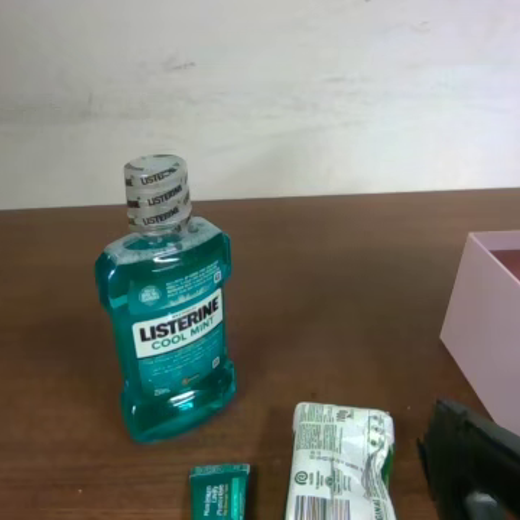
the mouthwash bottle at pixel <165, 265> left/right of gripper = Left.
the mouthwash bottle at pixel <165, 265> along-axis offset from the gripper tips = 6 in.
